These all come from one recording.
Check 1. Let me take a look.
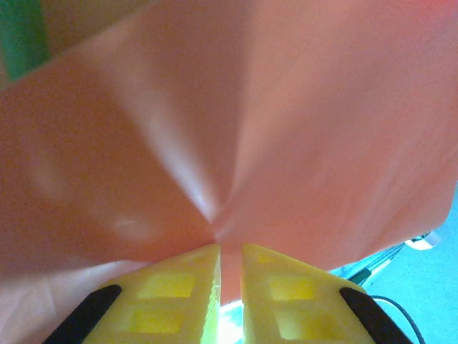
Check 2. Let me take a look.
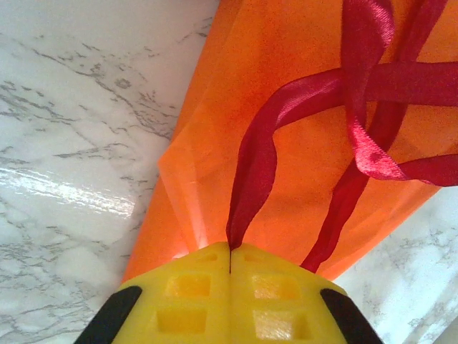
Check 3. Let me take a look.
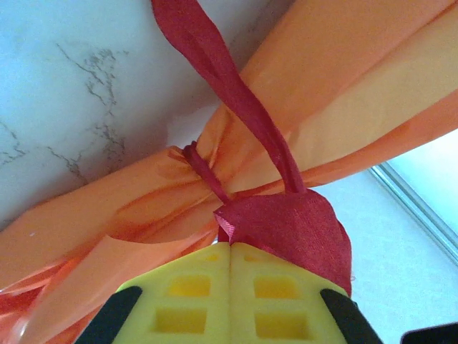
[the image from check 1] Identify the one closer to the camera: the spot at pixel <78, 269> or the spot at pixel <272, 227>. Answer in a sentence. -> Comparing the spot at pixel <78, 269> with the spot at pixel <272, 227>, the nearer to the camera is the spot at pixel <78, 269>.
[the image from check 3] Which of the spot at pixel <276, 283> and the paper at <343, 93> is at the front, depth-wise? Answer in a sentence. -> Of the spot at pixel <276, 283> and the paper at <343, 93>, the camera is closer to the spot at pixel <276, 283>.
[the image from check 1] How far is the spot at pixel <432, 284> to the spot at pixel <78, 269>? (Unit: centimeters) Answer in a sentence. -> The direct distance between the spot at pixel <432, 284> and the spot at pixel <78, 269> works out to 69.3 cm.
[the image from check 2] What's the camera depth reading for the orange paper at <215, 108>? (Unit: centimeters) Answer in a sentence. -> Along the camera's viewing axis, the orange paper at <215, 108> is 12.4 cm out.
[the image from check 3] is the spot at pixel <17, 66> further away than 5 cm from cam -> yes
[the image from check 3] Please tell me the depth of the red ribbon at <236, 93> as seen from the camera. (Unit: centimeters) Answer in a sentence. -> The distance from the camera to the red ribbon at <236, 93> comes out to 10.3 cm.
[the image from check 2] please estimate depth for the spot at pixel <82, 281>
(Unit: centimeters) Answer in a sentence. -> The distance between the lens and the spot at pixel <82, 281> is 15.2 cm.
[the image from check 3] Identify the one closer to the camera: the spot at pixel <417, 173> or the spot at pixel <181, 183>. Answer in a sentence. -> The spot at pixel <417, 173> and the spot at pixel <181, 183> differ in depth, and the closer of them is the spot at pixel <181, 183>.
